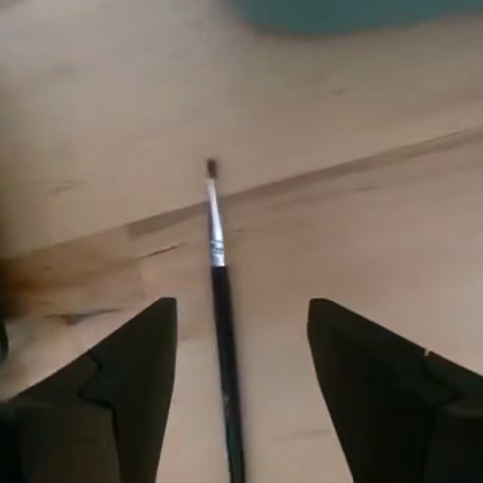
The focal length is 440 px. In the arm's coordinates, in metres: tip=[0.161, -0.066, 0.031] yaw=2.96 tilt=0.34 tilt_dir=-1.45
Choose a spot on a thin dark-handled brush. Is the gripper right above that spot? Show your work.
Thin dark-handled brush: pixel (219, 287)
Where the gripper would land: (248, 296)
Offset right in the image ≈ -0.011 m
Offset up in the image ≈ 0.003 m
Image right, in the arm's axes = (cos(yaw), sin(yaw)) = (cos(2.96), sin(2.96)) = (-0.984, 0.181)
Image up, in the arm's axes = (-sin(yaw), cos(yaw)) = (-0.181, -0.984)
Move = offset right * image right + offset up * image up = -0.011 * (-0.984, 0.181) + 0.003 * (-0.181, -0.984) = (0.010, -0.005) m
New position = tip + move = (0.161, -0.066) + (0.010, -0.005) = (0.171, -0.071) m
Distance to move = sqrt(0.010^2 + (-0.005)^2) = 0.011 m
Lined up (within 0.02 m)? 0.011 < 0.02, so yes
